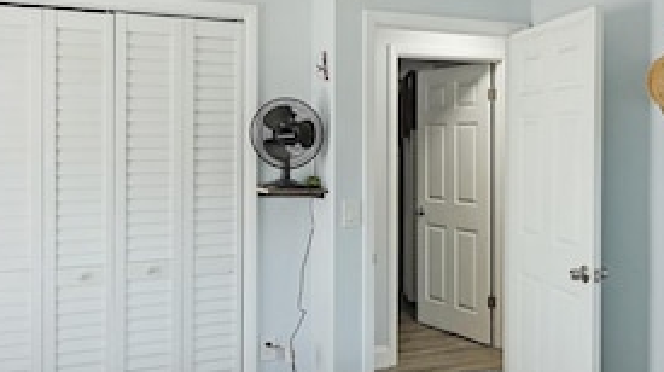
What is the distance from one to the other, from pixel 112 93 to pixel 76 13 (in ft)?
1.22

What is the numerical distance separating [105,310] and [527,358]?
1956 millimetres

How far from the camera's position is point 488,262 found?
471cm

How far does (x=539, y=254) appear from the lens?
3215 millimetres

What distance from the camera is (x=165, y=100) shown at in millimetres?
3257

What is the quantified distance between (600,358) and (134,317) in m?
2.05

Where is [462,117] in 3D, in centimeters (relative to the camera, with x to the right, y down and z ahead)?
(93, -49, 489)

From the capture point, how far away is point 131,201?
324 centimetres

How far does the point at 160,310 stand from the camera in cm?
332

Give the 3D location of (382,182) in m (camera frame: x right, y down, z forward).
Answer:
(0.35, -0.03, 4.62)

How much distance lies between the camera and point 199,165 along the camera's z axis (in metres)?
3.32

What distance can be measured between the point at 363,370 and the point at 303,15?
175cm

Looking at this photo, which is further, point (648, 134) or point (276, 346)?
point (276, 346)

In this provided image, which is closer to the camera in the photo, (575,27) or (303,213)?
(575,27)

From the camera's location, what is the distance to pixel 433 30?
3439 millimetres

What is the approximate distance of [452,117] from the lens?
16.4 feet

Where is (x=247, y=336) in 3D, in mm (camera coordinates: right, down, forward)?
(-388, 709, 3428)

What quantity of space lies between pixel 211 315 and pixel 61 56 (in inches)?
52.7

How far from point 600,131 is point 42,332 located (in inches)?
98.4

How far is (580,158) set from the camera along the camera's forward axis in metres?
2.88
